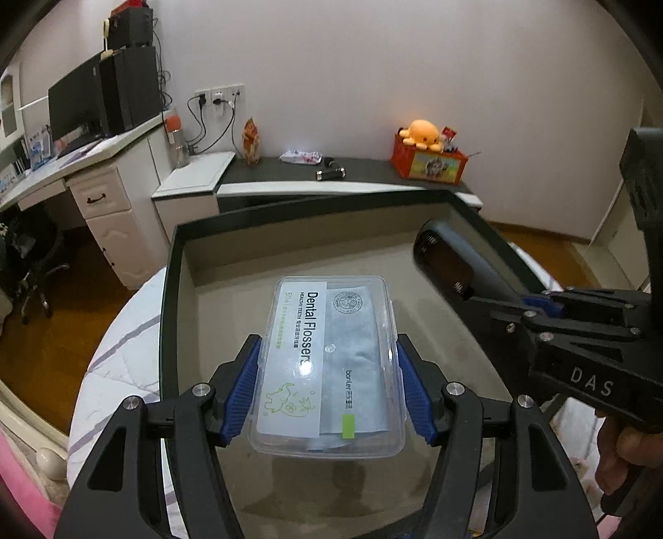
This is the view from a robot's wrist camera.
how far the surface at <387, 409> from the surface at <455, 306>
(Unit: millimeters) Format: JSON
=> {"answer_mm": 94}
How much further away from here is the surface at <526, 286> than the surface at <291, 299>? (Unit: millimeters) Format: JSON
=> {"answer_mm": 56}
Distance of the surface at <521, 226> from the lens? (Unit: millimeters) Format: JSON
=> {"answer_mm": 1586}
